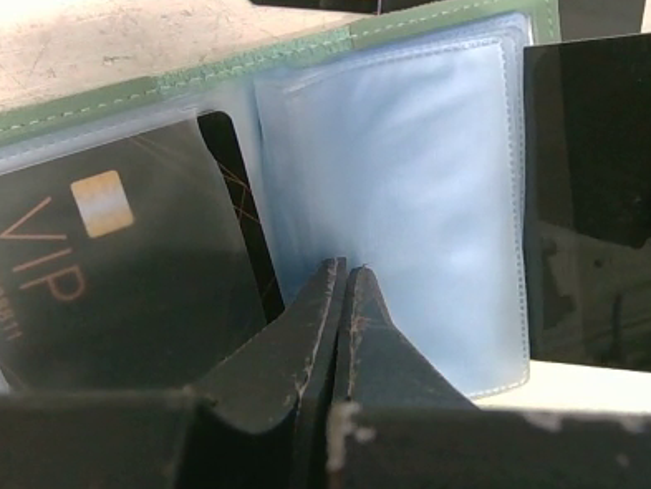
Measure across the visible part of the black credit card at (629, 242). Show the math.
Real size ≈ 8.0 cm
Edges: (629, 35), (629, 368)
Apparent size = 368 - 35 = 333 px
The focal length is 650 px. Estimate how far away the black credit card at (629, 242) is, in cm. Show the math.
Depth = focal length × real size / apparent size = 650 × 8.0 / 333 = 15.6 cm
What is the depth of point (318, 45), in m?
0.140
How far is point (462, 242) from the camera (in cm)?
15.6
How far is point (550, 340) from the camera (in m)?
0.168
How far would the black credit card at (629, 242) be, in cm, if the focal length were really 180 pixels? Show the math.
Depth = focal length × real size / apparent size = 180 × 8.0 / 333 = 4.3 cm
